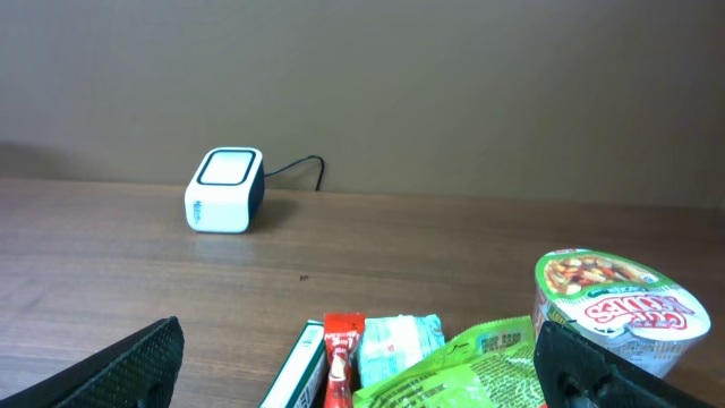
how far do I still have to push forward to be even with the red packet at (343, 323) Answer: ~16.1 centimetres.
What forward advance puts the fingertips level with the pale green packet at (477, 373)? Answer: ~9.5 centimetres.
Gripper-to-pale green packet at (477, 373) alignment offset, please. Answer: 7.4 centimetres to the right, 12.3 centimetres down.
The gripper needs to line up with the red packet at (343, 323); what side-to-side move does that take? Answer: 1.3 centimetres to the left.
